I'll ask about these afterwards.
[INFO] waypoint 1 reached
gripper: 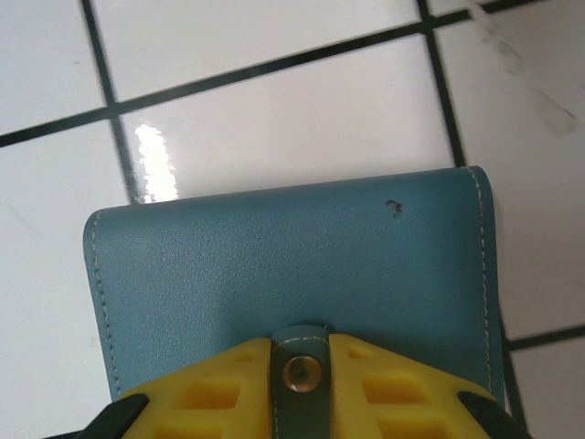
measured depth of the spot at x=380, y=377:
0.07 m
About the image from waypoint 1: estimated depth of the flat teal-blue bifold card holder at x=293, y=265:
0.09 m
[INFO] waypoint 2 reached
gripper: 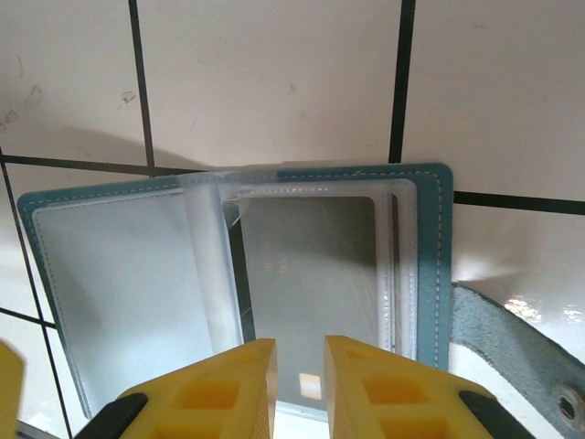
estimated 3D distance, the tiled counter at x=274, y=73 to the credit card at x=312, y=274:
0.07 m
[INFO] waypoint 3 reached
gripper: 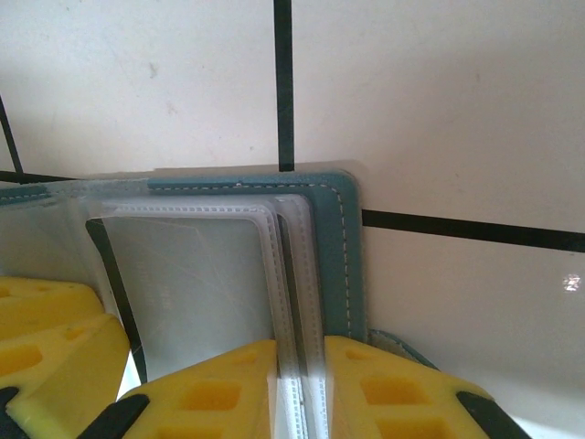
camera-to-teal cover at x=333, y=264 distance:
0.09 m
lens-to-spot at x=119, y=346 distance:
0.11 m
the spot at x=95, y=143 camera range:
0.10 m
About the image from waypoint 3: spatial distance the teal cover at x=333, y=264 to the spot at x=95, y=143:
0.08 m
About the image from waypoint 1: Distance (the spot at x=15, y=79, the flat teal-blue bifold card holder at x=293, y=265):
0.11 m
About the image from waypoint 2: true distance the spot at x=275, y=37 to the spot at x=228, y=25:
0.02 m
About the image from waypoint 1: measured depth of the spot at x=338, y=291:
0.09 m
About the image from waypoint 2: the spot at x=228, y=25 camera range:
0.12 m
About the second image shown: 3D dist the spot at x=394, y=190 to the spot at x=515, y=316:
0.06 m
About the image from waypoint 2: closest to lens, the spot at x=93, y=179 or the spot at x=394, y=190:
The spot at x=394, y=190
